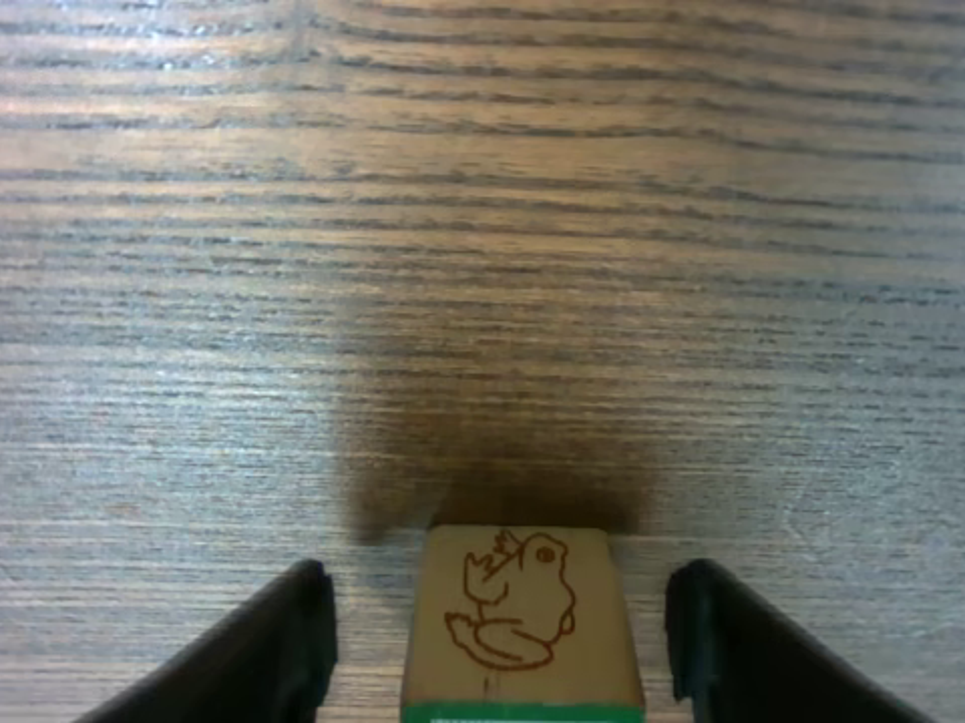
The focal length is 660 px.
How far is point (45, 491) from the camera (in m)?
0.099
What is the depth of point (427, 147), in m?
0.076
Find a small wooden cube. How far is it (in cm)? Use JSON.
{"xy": [521, 653], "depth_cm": 8.2}
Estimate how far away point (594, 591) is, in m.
0.091
